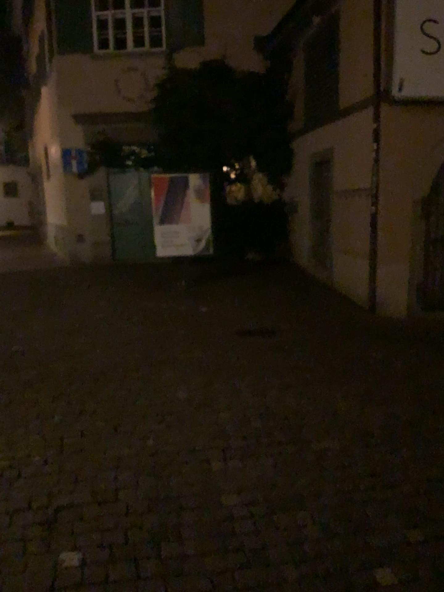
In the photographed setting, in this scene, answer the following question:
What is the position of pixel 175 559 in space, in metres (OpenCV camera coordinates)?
(-0.19, 1.15, 2.14)

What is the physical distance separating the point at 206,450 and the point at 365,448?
1.01m

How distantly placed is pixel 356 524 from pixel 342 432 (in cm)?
98

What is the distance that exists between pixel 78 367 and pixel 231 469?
2142 millimetres

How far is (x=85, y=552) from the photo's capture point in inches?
84.6

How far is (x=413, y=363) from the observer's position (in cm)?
482

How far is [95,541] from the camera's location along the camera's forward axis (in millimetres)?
2221

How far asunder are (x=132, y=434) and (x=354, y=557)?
1574mm

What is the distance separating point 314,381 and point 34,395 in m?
2.29

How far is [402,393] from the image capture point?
407cm

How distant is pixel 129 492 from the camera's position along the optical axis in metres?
2.60

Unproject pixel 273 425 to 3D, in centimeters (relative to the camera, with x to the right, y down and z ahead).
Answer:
(36, 94, 344)

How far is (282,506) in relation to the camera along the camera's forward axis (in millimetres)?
2535

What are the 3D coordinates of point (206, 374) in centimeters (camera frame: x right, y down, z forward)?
(-13, 75, 442)

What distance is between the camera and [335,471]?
2.88 metres

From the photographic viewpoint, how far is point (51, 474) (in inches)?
108

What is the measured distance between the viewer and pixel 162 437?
3223mm
